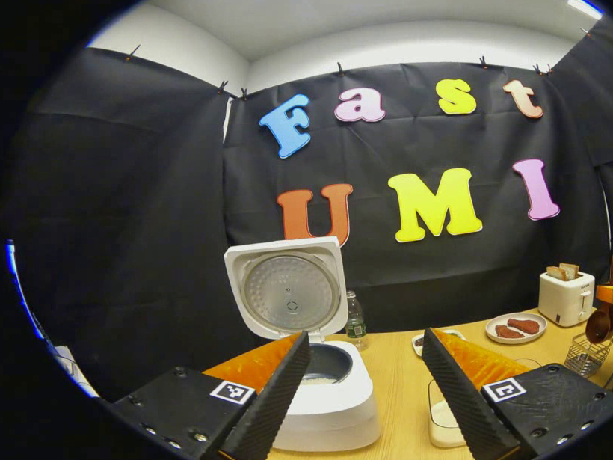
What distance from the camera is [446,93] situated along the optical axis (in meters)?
0.79

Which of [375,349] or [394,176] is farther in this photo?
[394,176]

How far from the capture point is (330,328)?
0.47 meters

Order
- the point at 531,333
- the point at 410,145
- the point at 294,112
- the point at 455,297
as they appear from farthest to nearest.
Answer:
1. the point at 294,112
2. the point at 410,145
3. the point at 455,297
4. the point at 531,333

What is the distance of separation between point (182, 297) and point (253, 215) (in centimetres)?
49.1

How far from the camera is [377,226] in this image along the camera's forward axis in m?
0.89

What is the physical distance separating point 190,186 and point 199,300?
50.6 cm

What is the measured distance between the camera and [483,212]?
731 mm

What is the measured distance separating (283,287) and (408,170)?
72.7cm

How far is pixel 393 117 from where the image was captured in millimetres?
891

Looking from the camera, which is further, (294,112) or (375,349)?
(294,112)

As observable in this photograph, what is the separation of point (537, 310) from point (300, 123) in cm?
133.4

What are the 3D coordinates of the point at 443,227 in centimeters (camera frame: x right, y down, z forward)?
(51.7, -1.3, 79.8)

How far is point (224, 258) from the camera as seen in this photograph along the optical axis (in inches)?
17.86

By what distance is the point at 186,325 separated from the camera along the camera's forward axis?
77.7 centimetres

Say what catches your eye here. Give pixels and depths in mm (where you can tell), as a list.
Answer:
- wire chopstick holder (584, 356)
- wooden table (404, 375): 451 mm

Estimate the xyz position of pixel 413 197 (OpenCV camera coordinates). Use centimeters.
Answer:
(41.0, -14.9, 85.4)

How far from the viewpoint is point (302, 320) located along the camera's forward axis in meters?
0.47
